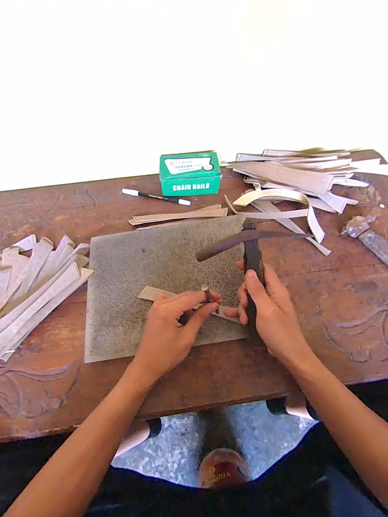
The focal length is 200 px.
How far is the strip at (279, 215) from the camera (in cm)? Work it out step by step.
Edge pixels: (232, 202), (324, 235)
Physical size parallel to the image plane ≈ 19.2 cm
Size in the image = √((324 − 232)² + (235 − 202)²) = 98 px
Distance = focal length × physical size / size in the image = 200 × 19.2 / 98 = 39.2 cm
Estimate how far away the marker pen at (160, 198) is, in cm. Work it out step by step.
Edge pixels: (121, 191), (190, 203)
Physical size parallel to the image plane ≈ 14.5 cm
Size in the image = √((190 − 121)² + (203 − 191)²) = 70 px
Distance = focal length × physical size / size in the image = 200 × 14.5 / 70 = 41.4 cm
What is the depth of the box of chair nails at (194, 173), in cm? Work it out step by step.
Edge pixels: (159, 173), (221, 173)
Physical size parallel to the image plane ≈ 13.0 cm
Size in the image = 221 − 159 = 62 px
Distance = focal length × physical size / size in the image = 200 × 13.0 / 62 = 41.9 cm
